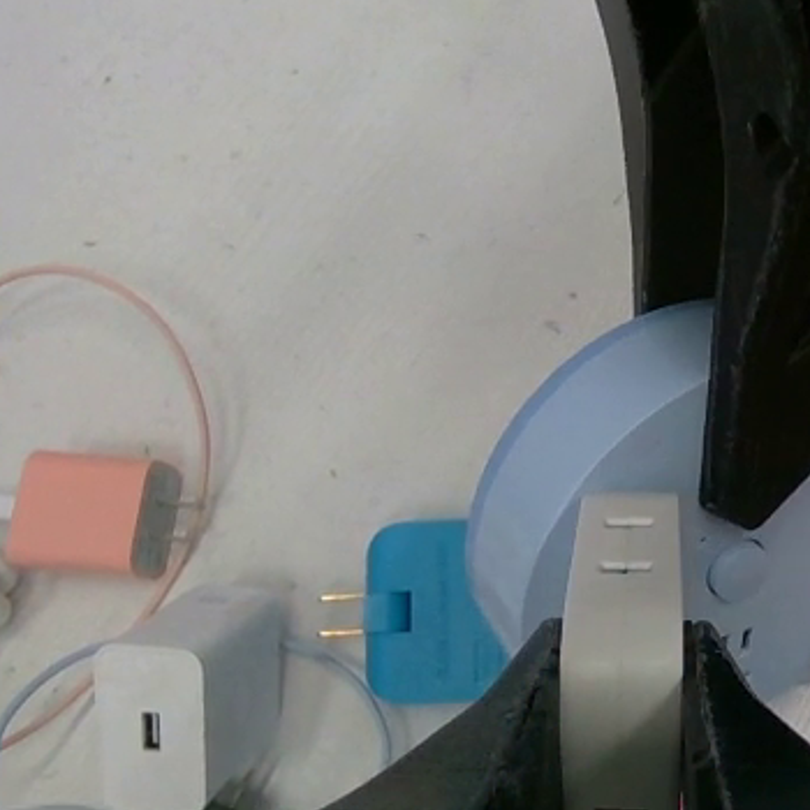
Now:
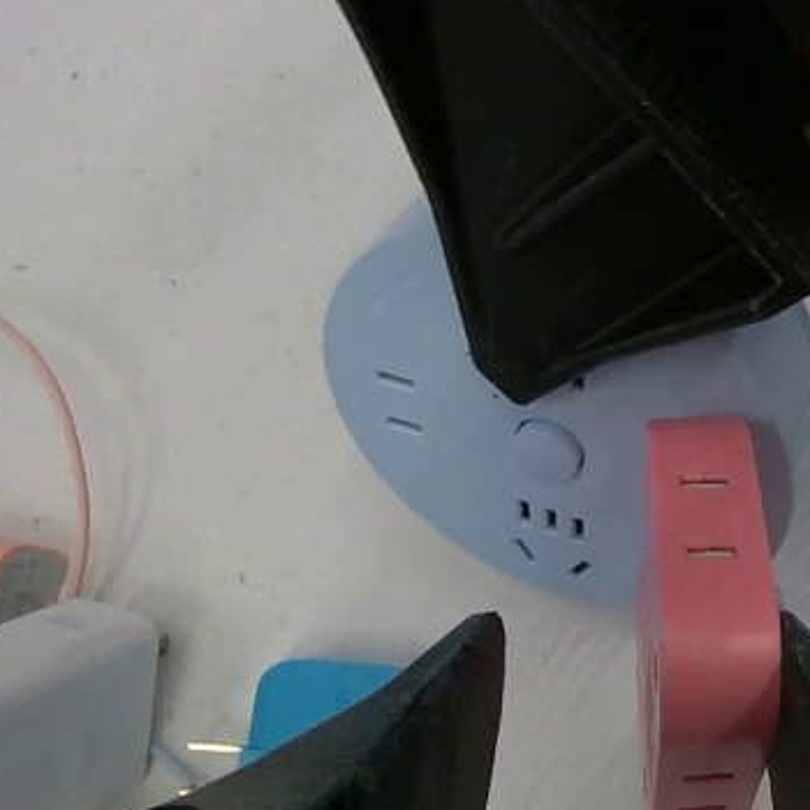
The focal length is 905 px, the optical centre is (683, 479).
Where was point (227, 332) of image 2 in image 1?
[286, 283]
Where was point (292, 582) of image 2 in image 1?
[375, 472]
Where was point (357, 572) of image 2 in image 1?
[427, 459]
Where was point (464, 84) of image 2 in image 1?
moved
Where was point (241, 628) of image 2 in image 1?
[339, 512]
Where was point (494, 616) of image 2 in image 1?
on the gripper
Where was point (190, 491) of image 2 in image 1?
[277, 412]
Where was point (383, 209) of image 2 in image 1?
[402, 176]
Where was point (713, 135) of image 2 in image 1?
moved
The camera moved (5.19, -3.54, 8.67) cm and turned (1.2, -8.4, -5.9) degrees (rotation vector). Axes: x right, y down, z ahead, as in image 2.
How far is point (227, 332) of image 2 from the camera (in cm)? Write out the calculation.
Match in image 1: (286, 283)
Lens distortion: small
Without the rotation = (286, 283) rotated by (-1.2, 8.4, 5.9) degrees = (456, 281)
Disparity in x = 456 - 227 = 229 px
Pixels from centre = 456 - 683 = -227 px
Depth = (focal length * move right - pixels from centre * move ahead) / disparity = (905 * 5.19 - (-227) * 8.67) / 229 = (4696.95 - (-1968.09)) / 229 = 6665.04 / 229 = 29.1 cm
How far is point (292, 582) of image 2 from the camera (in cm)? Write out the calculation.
Match in image 1: (375, 472)
Lens distortion: small
Without the rotation = (375, 472) rotated by (-1.2, 8.4, 5.9) degrees = (518, 467)
Disparity in x = 518 - 292 = 226 px
Pixels from centre = 518 - 683 = -165 px
Depth = (focal length * move right - pixels from centre * move ahead) / disparity = (905 * 5.19 - (-165) * 8.67) / 226 = (4696.95 - (-1430.55)) / 226 = 6127.5 / 226 = 27.1 cm
